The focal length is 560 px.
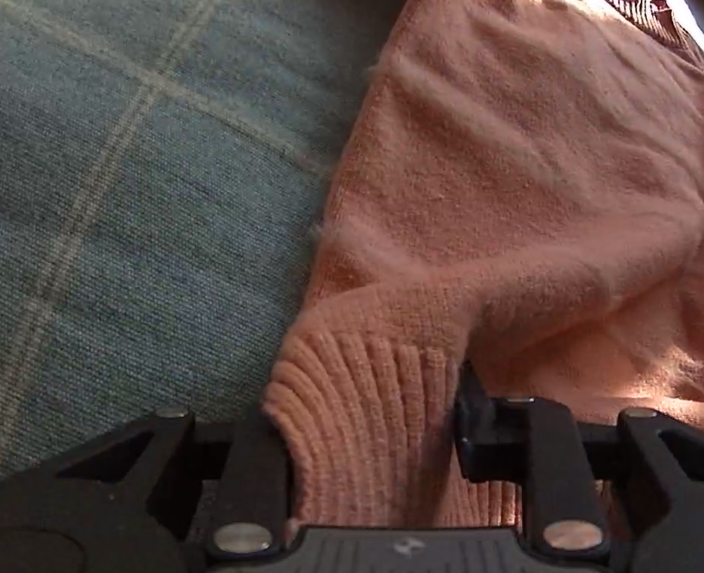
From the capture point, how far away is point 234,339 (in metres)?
0.17

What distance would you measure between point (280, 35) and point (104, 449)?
0.19 metres

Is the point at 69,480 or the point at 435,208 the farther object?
the point at 435,208

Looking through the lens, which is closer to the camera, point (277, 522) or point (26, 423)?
point (277, 522)

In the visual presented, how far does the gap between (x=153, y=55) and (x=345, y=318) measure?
0.12 meters

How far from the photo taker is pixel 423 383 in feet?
0.44

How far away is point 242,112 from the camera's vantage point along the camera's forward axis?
197 mm

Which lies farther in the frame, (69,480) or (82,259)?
(82,259)

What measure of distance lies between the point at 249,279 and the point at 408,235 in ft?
0.20

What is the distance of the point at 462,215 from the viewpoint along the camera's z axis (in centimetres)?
22.0

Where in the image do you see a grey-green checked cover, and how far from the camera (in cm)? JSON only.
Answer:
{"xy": [38, 147], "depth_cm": 15.2}

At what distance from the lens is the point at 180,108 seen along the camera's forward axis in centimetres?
18.4

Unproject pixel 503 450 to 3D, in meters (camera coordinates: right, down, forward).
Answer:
(0.027, 0.030, 0.096)

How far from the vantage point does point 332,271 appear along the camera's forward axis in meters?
0.18

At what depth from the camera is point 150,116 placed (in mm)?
176

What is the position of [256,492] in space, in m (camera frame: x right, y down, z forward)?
(-0.014, 0.029, 0.074)

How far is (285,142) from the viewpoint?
203mm

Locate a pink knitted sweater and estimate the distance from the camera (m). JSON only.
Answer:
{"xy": [527, 185], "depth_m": 0.245}

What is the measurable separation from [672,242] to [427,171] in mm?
145
